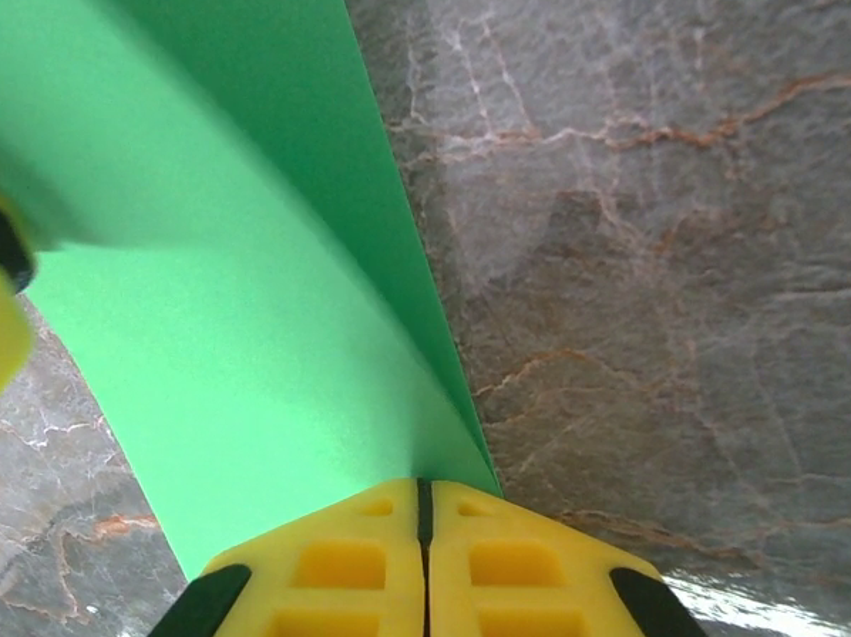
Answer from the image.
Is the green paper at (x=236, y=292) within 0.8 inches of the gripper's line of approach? no
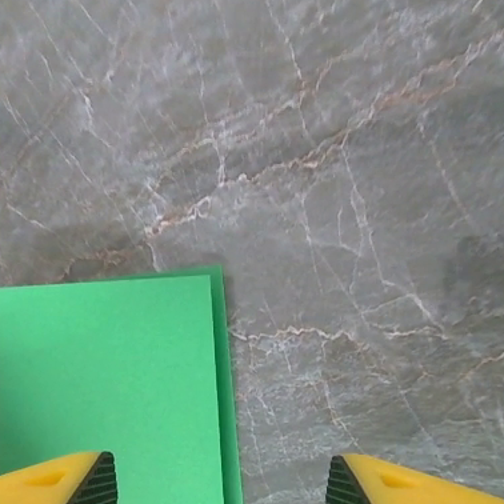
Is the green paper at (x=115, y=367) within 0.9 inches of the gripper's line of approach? no
